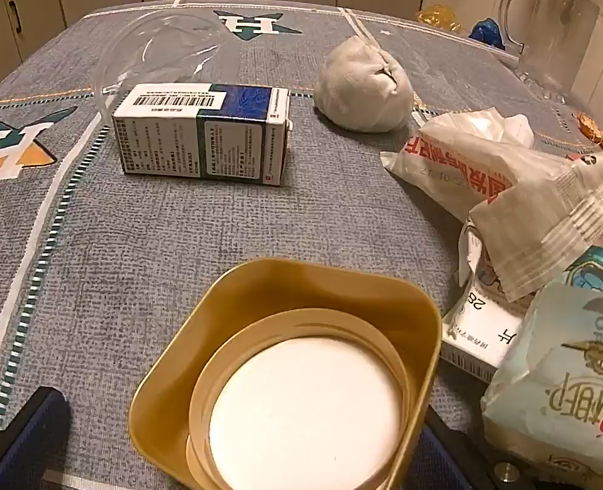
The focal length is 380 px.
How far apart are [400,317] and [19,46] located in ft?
4.691

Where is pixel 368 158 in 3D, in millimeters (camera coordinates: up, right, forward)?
(47, 37, 201)

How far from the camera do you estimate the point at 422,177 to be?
6.59 inches

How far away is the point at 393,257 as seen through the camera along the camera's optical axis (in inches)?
6.15

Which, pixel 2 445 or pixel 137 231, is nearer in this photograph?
pixel 2 445

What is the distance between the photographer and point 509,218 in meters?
0.118

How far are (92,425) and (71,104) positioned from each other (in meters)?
0.213

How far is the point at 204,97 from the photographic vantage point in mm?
156

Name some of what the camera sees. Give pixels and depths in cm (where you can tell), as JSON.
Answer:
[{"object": "blue-and-white box", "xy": [204, 134], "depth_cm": 15.2}, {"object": "gold square lid", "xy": [287, 395], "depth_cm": 9.2}, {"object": "clear plastic cup", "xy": [164, 51]}, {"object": "crumpled white wad", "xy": [364, 85], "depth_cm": 18.6}]

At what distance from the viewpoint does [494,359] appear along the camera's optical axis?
110mm

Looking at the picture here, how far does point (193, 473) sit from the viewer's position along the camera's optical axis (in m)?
0.078

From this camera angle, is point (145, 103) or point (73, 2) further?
point (73, 2)

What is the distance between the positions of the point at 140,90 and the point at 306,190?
9.4cm

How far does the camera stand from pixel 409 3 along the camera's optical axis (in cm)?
123.4

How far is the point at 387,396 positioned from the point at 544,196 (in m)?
0.080

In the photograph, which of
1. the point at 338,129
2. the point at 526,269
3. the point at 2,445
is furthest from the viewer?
the point at 338,129

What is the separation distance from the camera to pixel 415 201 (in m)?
0.183

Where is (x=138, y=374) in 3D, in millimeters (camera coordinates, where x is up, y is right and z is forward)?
(-41, -51, 107)
